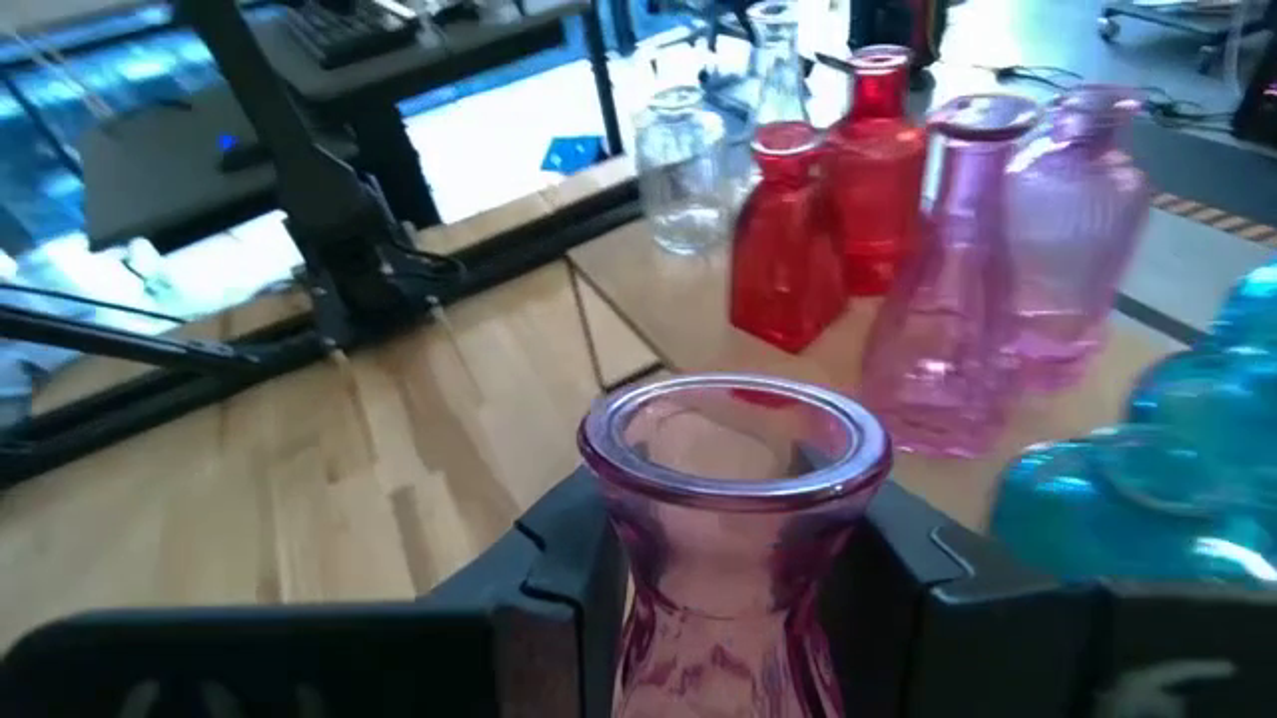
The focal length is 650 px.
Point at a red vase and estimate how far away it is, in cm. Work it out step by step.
Location: (874, 158)
Edge pixels: (874, 46), (874, 294)
Size in pixels = 294 − 46 = 248 px
Real size ≈ 13.1 cm
Depth = focal length × real size ÷ size in pixels = 650 × 13.1 ÷ 248 = 34.3 cm
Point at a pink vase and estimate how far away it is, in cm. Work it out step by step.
Location: (938, 369)
Edge pixels: (931, 453), (962, 98)
Size in pixels = √((962 − 931)² + (453 − 98)²) = 356 px
Real size ≈ 14.7 cm
Depth = focal length × real size ÷ size in pixels = 650 × 14.7 ÷ 356 = 26.8 cm
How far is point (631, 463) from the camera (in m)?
0.073
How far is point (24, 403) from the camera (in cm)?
67.0
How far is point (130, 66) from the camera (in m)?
2.575
